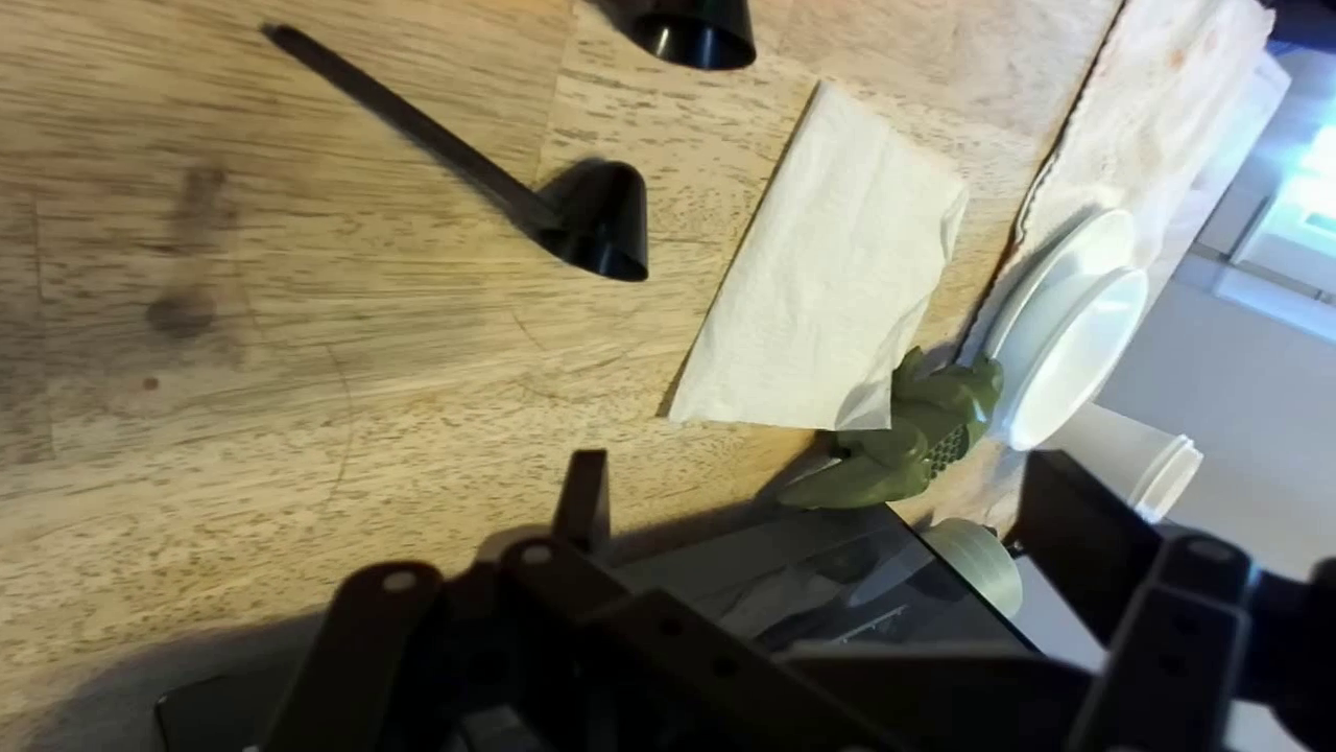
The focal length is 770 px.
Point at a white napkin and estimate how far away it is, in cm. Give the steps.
Location: (814, 316)
Edges: (775, 424), (898, 134)
Apparent size = √((898 - 775)² + (424 - 134)²) = 315 px
Actual size ≈ 14.1 cm
Distance from the camera = focal length × actual size / apparent size = 770 × 14.1 / 315 = 34.5 cm
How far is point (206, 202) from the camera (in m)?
0.17
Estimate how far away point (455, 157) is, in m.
0.19
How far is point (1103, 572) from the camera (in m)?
0.13
